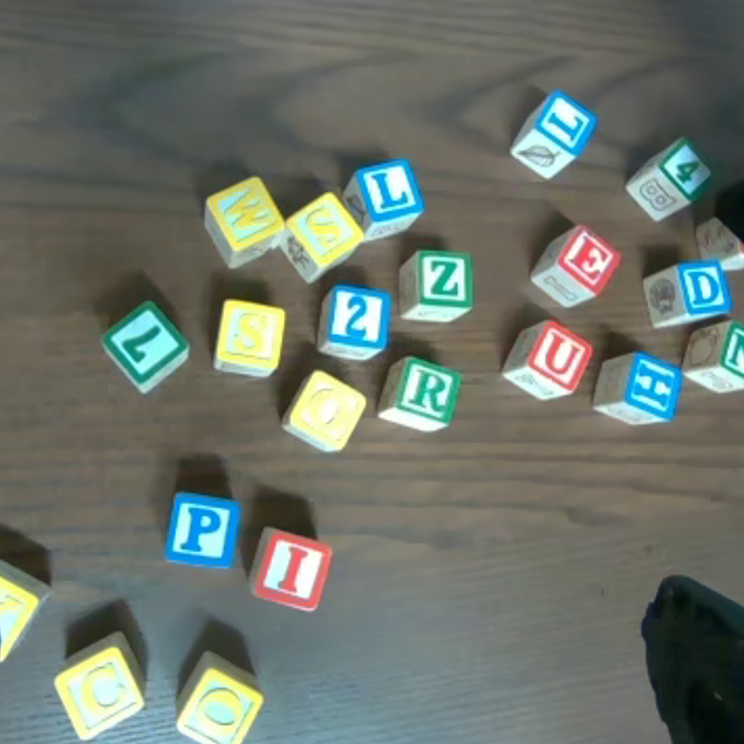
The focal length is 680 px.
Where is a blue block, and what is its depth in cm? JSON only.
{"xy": [205, 515], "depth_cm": 31.1}
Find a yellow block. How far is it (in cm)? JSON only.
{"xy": [97, 686], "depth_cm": 29.1}
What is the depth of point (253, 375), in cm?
35.1
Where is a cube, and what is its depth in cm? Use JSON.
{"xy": [552, 136], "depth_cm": 37.9}
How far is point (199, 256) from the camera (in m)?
0.36
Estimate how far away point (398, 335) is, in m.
0.38
